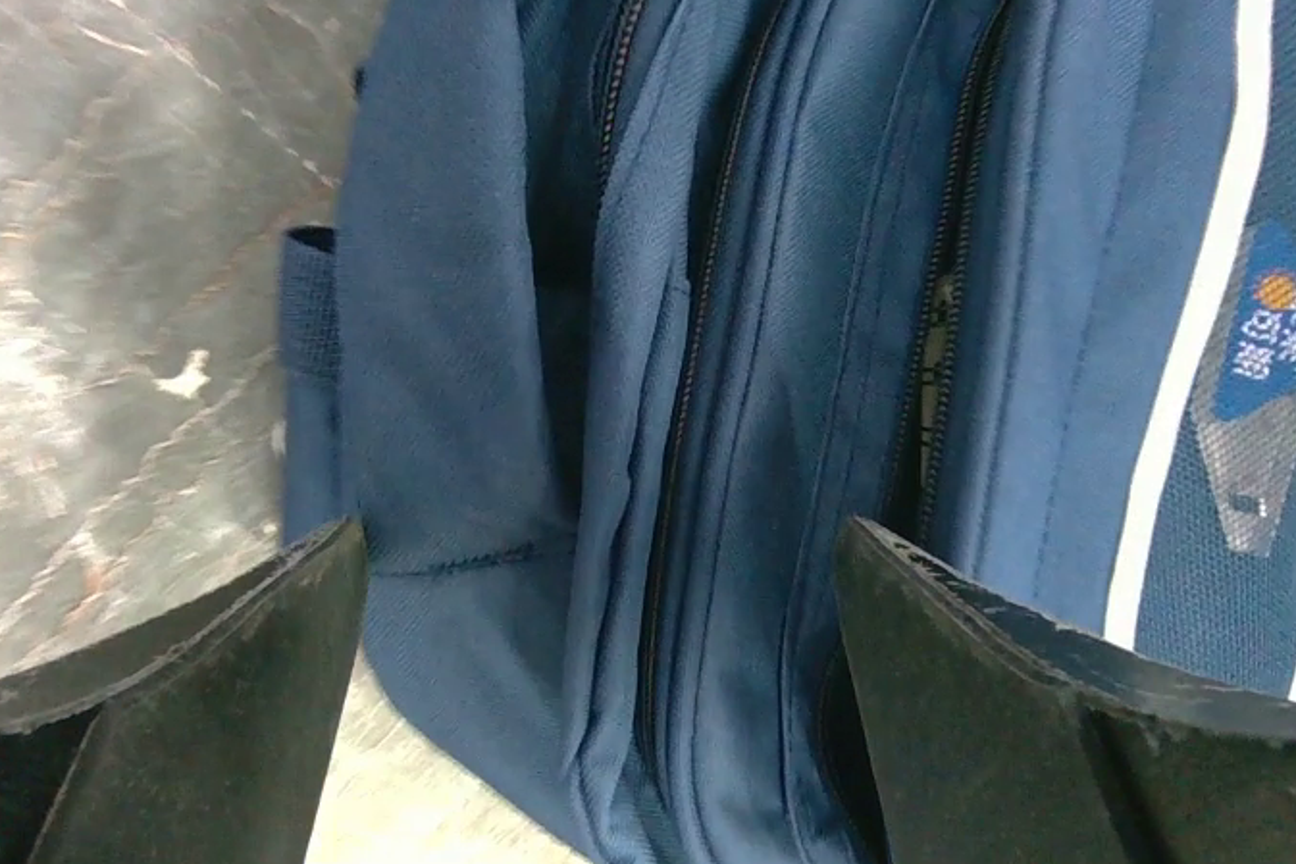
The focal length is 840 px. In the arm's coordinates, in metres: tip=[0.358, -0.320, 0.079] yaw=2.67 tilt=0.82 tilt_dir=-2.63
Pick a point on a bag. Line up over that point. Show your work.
Bag: pixel (919, 249)
Spot straight below the gripper: (601, 537)
Error right in the image: about 0.045 m
Error up in the image: about 0.050 m
Image right, in the arm's axes = (cos(yaw), sin(yaw)) = (cos(2.67), sin(2.67)) = (-0.891, 0.454)
Image up, in the arm's axes = (-sin(yaw), cos(yaw)) = (-0.454, -0.891)
Move = error right * image right + error up * image up = 0.045 * (-0.891, 0.454) + 0.050 * (-0.454, -0.891) = (-0.063, -0.024) m
Goal = tip + move = (0.358, -0.320) + (-0.063, -0.024) = (0.295, -0.344) m
Distance to move = sqrt((-0.063)^2 + (-0.024)^2) = 0.067 m
Lined up before moving (within 0.02 m)? 0.067 >= 0.02, so no
